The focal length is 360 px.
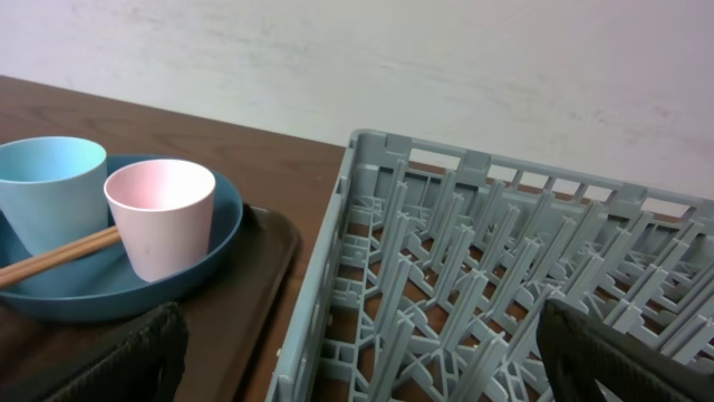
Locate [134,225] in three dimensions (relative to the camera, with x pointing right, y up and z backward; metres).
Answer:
(-0.154, -0.018, -0.252)

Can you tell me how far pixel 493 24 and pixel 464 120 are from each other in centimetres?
14.2

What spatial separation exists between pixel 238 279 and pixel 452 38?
0.444 meters

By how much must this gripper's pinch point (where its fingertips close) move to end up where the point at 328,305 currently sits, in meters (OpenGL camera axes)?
(-0.019, -0.045, -0.180)

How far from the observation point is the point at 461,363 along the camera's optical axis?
0.875 feet

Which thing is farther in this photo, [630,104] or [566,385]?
[630,104]

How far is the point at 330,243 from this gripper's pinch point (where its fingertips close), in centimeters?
14.0

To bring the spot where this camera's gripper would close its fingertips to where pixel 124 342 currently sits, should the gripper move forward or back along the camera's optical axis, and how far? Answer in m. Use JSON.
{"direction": "back", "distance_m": 0.023}

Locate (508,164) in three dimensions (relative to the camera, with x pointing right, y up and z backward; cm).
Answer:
(17.6, 3.9, -41.2)

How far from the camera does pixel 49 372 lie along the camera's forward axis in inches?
2.38

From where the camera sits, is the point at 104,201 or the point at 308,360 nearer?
the point at 308,360

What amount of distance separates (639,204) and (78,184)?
56.3 cm

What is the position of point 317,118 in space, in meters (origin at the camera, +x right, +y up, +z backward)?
(-0.061, 0.135, -0.611)

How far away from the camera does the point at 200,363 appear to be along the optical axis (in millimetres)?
248

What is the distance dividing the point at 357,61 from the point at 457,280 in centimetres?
37.2

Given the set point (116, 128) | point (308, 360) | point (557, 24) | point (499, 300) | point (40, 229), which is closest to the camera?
point (308, 360)

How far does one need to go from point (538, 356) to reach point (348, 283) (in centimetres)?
16.2

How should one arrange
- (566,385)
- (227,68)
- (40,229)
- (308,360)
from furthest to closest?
1. (227,68)
2. (40,229)
3. (308,360)
4. (566,385)

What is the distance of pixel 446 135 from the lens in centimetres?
59.5

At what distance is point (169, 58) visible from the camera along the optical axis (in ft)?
1.942

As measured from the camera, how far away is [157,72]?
605mm

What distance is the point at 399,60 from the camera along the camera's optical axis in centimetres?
55.0

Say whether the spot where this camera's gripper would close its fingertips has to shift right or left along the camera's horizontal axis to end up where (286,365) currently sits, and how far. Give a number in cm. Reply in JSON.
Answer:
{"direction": "left", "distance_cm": 2.8}

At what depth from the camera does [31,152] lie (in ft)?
0.949

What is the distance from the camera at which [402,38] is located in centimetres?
53.5
